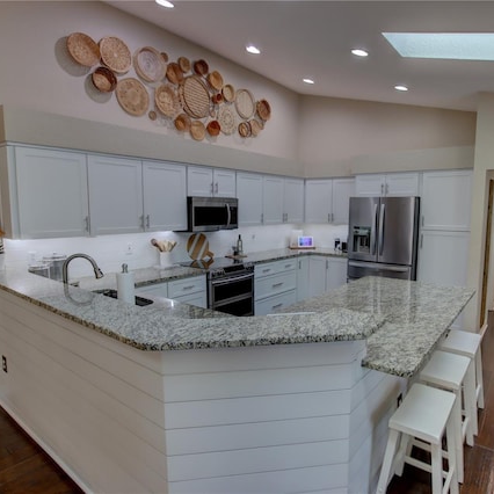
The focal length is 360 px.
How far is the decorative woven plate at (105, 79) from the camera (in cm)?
365.0
